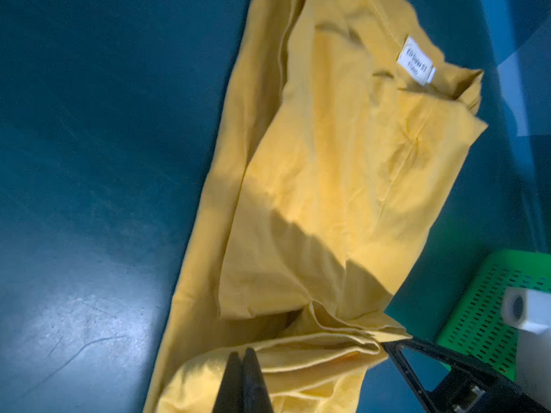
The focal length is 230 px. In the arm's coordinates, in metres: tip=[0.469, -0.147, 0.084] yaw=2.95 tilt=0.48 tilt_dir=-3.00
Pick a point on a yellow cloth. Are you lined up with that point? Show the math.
Yellow cloth: at (342, 145)
Where the gripper would land: (195, 263)
Gap right in the image ~ 0.110 m
Gap up in the image ~ 0.067 m
Image right, in the arm's axes = (cos(yaw), sin(yaw)) = (cos(2.95), sin(2.95)) = (-0.982, 0.190)
Image up, in the arm's axes = (-sin(yaw), cos(yaw)) = (-0.190, -0.982)
Move = gap right * image right + gap up * image up = 0.110 * (-0.982, 0.190) + 0.067 * (-0.190, -0.982) = (-0.121, -0.045) m
Target = tip + move = (0.469, -0.147) + (-0.121, -0.045) = (0.348, -0.192) m
Distance to move = sqrt((-0.121)**2 + (-0.045)**2) = 0.129 m
Lined up (within 0.02 m)? 0.129 >= 0.02, so no
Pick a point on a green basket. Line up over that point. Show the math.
Green basket: at (474, 333)
Where the gripper would land: (195, 263)
Gap right in the image ~ 0.395 m
Gap up in the image ~ -0.189 m
Image right, in the arm's axes = (cos(yaw), sin(yaw)) = (cos(2.95), sin(2.95)) = (-0.982, 0.190)
Image up, in the arm's axes = (-sin(yaw), cos(yaw)) = (-0.190, -0.982)
Move = gap right * image right + gap up * image up = 0.395 * (-0.982, 0.190) + (-0.189) * (-0.190, -0.982) = (-0.352, 0.261) m
Target = tip + move = (0.469, -0.147) + (-0.352, 0.261) = (0.117, 0.114) m
Distance to move = sqrt((-0.352)**2 + 0.261**2) = 0.438 m
Already lined up (within 0.02 m)? 0.438 >= 0.02, so no
